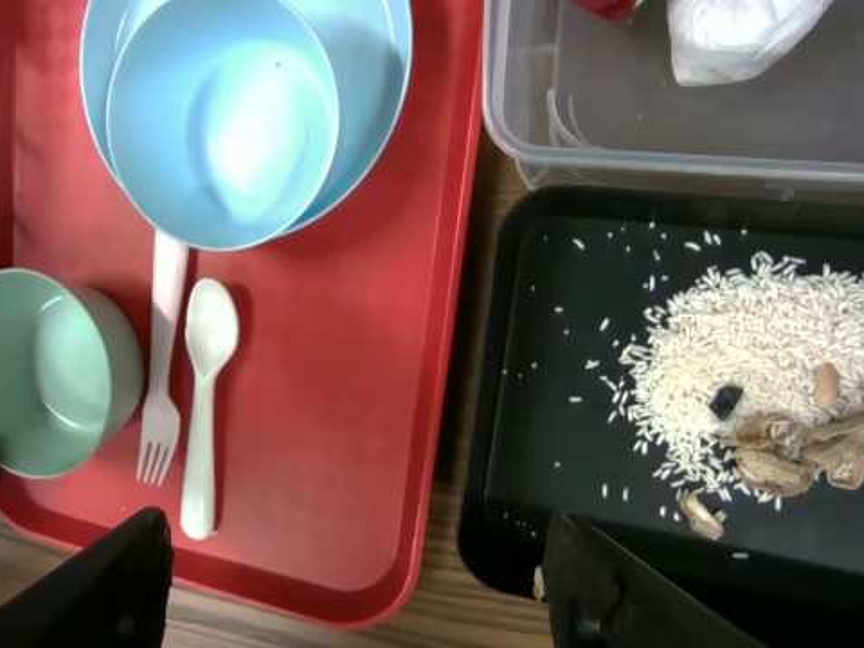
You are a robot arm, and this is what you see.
Measured along the approach axis, the fingertips are short of the black tray near (843, 551) by 4.9 in.
Lining my fingers up with the black tray near (843, 551) takes a sideways move of 8.6 in right.
